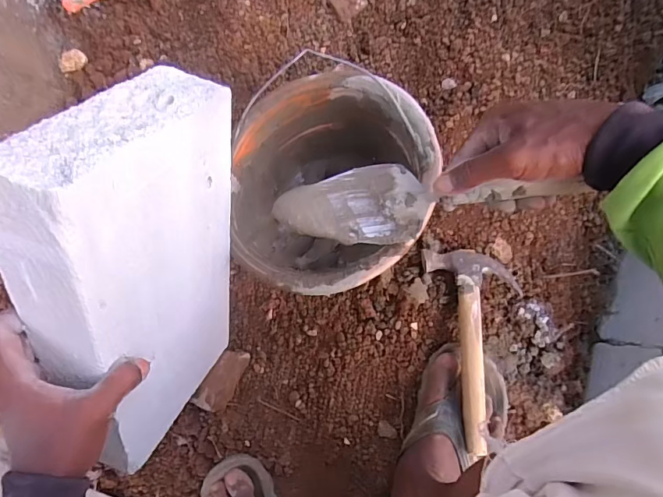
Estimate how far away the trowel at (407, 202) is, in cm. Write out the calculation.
Opposite edges: (288, 191), (590, 189)
Actual span across the view ≈ 27.6 cm
Apparent span = √((590 − 288)² + (191 − 189)²) = 302 px
Focal length ≈ 440 px
Depth = focal length × actual span / apparent span = 440 × 27.6 / 302 = 40.2 cm
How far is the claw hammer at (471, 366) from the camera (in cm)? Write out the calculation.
Opposite edges: (434, 249), (483, 456)
Actual span across the view ≈ 26.8 cm
Apparent span = √((483 − 434)² + (456 − 249)²) = 213 px
Depth = focal length × actual span / apparent span = 440 × 26.8 / 213 = 55.4 cm
